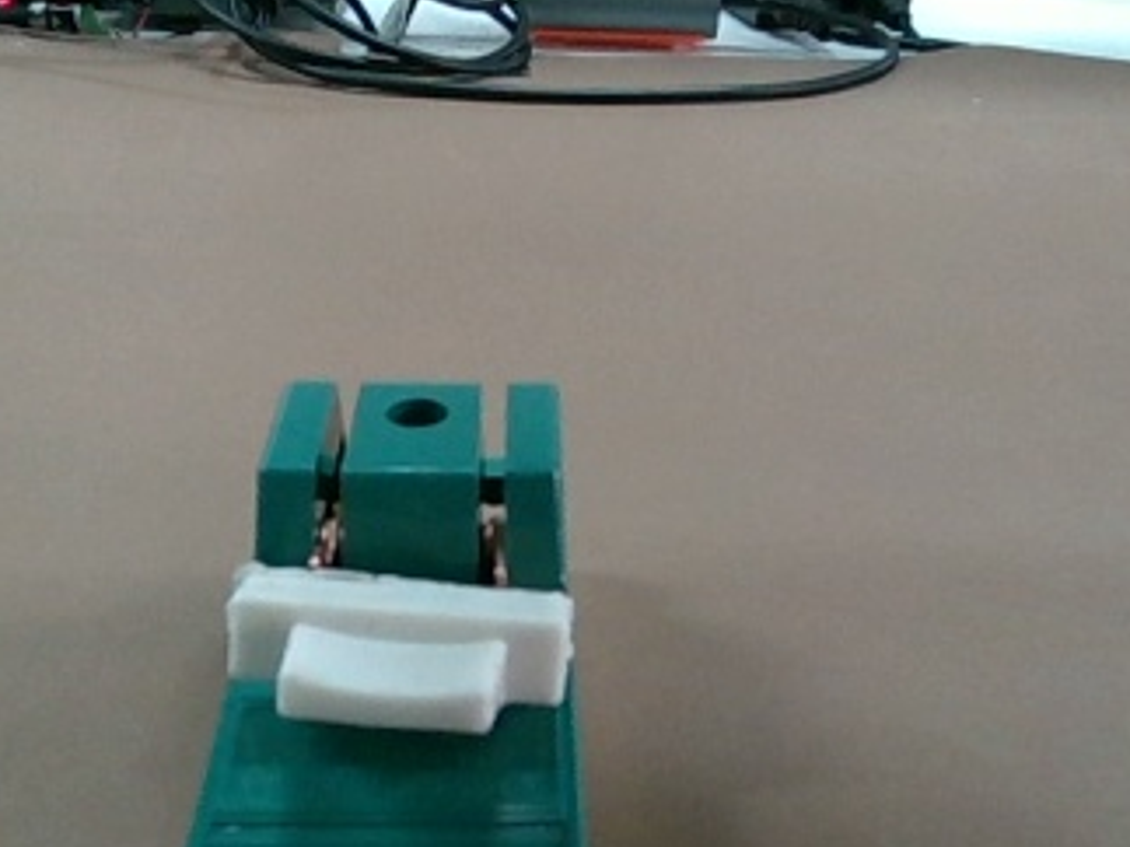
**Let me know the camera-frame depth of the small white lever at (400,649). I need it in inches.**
5.9 in

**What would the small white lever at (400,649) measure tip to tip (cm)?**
3.9 cm

